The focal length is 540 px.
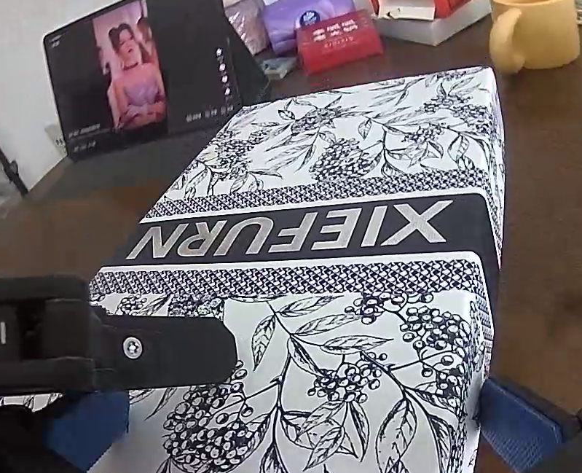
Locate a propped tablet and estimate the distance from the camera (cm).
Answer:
(150, 73), 64.4 cm

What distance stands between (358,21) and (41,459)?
27.29 inches

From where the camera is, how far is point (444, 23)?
1.999 feet

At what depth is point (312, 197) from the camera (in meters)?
0.20

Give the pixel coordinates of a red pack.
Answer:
(336, 41)

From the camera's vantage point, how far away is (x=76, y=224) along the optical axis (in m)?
0.59

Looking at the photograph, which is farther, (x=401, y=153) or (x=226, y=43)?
(x=226, y=43)

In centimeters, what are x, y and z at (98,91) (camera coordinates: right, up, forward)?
(-25.8, 19.5, 67.8)

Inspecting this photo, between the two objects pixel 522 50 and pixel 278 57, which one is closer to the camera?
pixel 522 50

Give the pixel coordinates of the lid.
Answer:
(332, 278)

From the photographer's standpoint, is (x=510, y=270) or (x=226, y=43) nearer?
(x=510, y=270)

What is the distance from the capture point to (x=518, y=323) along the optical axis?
0.29 metres

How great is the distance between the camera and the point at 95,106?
2.251ft

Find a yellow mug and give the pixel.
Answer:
(532, 22)

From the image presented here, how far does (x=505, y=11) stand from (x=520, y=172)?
201 mm

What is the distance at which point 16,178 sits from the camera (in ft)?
4.24

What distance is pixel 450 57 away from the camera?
583 mm

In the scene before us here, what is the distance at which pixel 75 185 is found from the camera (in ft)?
2.21

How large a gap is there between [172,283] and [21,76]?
1453 millimetres

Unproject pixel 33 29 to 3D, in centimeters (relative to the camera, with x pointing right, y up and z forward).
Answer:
(-65.1, 52.6, 119.0)

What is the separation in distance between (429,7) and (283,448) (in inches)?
24.05
